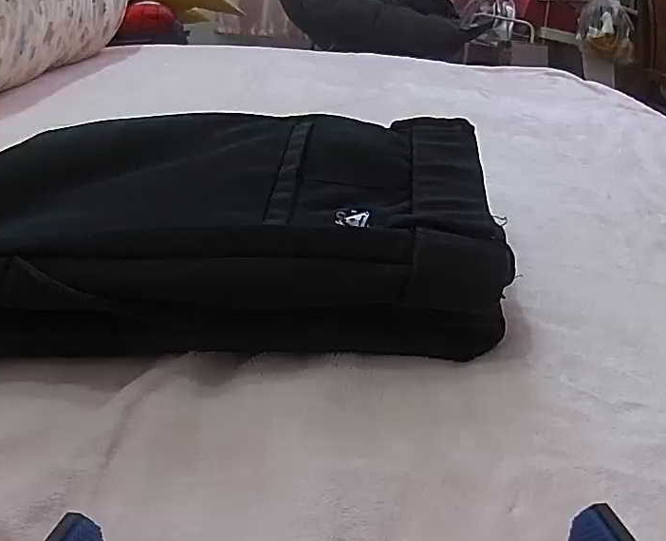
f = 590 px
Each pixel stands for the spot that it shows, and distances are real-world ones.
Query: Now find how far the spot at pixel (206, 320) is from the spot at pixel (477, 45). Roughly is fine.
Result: 1774 mm.
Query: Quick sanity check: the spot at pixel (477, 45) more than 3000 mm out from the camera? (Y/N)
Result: N.
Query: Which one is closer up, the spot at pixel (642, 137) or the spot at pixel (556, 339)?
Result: The spot at pixel (556, 339).
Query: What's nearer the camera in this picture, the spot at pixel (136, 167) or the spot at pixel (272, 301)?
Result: The spot at pixel (272, 301).
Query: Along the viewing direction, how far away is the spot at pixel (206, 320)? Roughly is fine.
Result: 232 mm.
